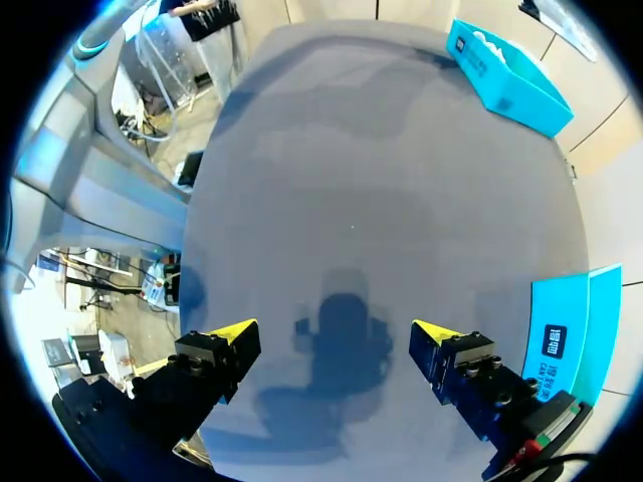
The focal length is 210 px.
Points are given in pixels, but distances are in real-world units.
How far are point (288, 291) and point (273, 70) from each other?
21.50 inches

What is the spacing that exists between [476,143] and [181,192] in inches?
36.44

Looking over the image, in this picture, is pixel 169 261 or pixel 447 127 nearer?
pixel 447 127

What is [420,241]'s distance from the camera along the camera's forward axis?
0.955ft

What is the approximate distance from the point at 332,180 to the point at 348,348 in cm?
25.2

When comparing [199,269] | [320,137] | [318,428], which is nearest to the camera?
[318,428]

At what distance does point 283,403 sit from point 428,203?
38.7 cm

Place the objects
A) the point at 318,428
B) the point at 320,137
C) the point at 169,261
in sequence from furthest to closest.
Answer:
the point at 169,261 > the point at 320,137 > the point at 318,428

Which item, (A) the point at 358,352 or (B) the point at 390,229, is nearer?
(A) the point at 358,352

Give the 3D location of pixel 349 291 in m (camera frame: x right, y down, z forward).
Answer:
(0.018, 0.061, 0.285)

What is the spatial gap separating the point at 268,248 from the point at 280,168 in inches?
5.38

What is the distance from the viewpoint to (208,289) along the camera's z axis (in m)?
0.298

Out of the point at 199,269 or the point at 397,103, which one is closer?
the point at 199,269

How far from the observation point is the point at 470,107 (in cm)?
33.6

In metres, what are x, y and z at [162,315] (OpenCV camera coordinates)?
(-1.227, 0.487, 1.062)

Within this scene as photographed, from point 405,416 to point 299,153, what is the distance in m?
0.469

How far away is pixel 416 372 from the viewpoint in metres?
0.256

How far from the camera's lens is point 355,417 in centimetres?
24.7

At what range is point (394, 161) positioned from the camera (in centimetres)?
31.8

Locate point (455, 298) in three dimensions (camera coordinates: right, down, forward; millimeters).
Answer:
(178, 77, 272)

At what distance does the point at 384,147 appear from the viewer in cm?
32.4

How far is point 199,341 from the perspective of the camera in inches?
2.59

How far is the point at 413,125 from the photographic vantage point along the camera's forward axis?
33.1 centimetres
